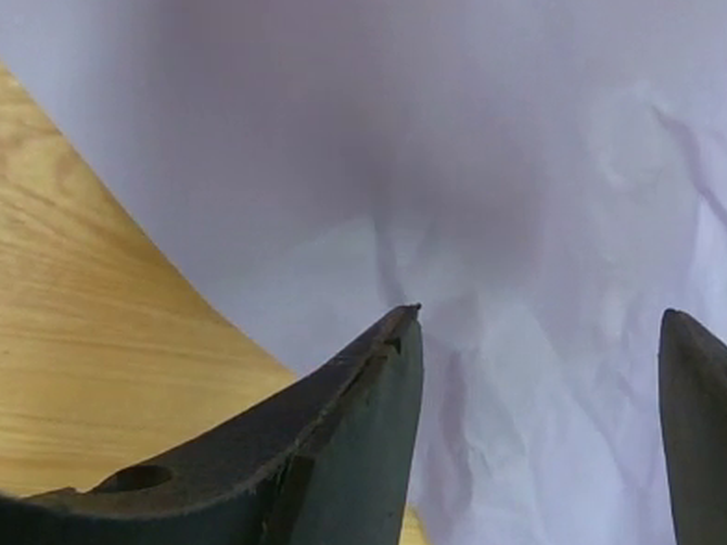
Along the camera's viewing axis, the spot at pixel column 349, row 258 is 183 millimetres out.
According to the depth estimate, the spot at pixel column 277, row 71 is 165 millimetres from the camera.
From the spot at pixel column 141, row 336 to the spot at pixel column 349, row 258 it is 45 millimetres.
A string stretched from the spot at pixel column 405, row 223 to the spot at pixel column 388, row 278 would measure 14 millimetres.
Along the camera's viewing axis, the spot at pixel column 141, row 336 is 179 millimetres out.
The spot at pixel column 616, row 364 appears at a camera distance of 210 millimetres.
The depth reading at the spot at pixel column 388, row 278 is 187 millimetres.
